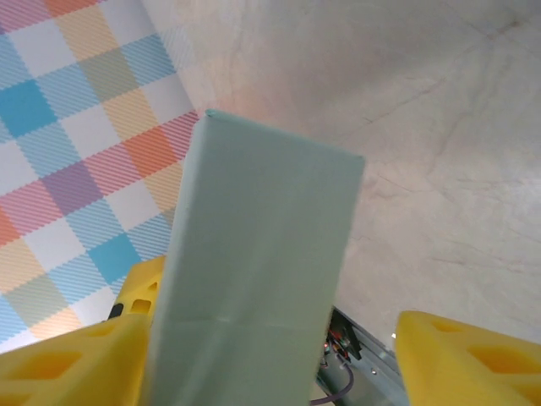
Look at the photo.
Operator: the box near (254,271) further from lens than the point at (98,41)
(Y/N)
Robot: N.
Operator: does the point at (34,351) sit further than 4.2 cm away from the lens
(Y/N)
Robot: Y.
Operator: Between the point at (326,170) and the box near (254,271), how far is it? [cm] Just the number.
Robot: 3.0
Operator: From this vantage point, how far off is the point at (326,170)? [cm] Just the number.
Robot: 8.0
